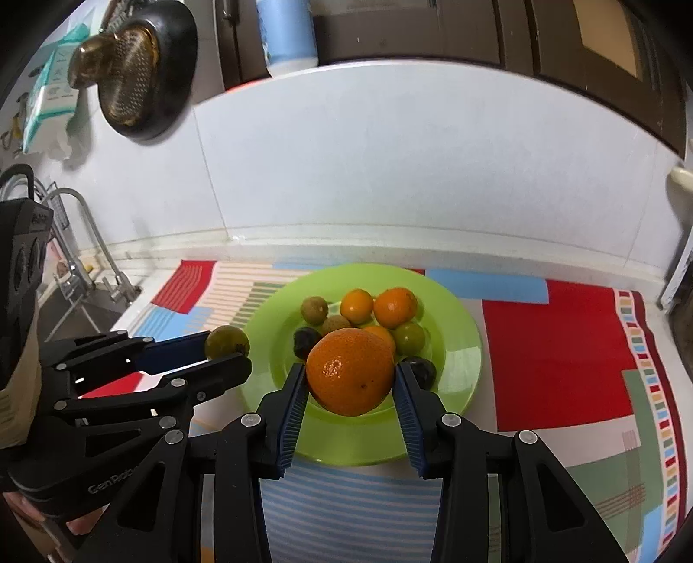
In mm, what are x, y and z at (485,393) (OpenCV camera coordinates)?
(114, 80, 194)

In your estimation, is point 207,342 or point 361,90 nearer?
point 207,342

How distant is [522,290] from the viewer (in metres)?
0.266

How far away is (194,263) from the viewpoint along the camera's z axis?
37.3 centimetres

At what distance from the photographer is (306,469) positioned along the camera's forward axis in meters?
0.164

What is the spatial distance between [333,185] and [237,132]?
13.6 centimetres

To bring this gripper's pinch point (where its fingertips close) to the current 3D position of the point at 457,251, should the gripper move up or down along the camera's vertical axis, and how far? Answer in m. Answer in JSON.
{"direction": "up", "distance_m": 0.089}

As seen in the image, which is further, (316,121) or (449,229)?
(449,229)

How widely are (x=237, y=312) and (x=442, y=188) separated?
0.893 ft

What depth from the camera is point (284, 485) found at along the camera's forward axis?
0.505 ft

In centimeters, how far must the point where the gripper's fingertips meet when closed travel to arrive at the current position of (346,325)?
11.2

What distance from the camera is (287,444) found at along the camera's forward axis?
0.075 meters

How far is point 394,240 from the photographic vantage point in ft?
0.990

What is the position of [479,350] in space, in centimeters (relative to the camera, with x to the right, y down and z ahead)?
(11.0, 4.4, 20.5)

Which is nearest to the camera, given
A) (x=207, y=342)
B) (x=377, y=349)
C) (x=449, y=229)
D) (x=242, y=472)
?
(x=242, y=472)

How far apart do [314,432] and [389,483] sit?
2.59 inches

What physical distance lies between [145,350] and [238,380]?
0.061 meters

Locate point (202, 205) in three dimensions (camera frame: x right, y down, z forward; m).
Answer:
(-0.216, -0.135, 0.329)

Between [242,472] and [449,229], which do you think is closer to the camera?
[242,472]

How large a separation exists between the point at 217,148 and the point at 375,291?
0.869ft

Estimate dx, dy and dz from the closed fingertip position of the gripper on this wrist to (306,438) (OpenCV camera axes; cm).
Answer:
(-3.2, 6.3, 4.0)

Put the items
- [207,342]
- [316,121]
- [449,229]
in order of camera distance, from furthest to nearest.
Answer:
[449,229], [316,121], [207,342]

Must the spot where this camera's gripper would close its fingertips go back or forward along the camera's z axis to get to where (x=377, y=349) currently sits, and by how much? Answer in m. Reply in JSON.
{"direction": "back", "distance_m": 0.019}

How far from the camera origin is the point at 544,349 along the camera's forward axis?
0.213 m

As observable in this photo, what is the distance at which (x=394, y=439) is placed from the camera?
0.164 metres

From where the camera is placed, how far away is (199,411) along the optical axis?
203mm

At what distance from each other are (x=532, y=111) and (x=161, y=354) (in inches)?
14.36
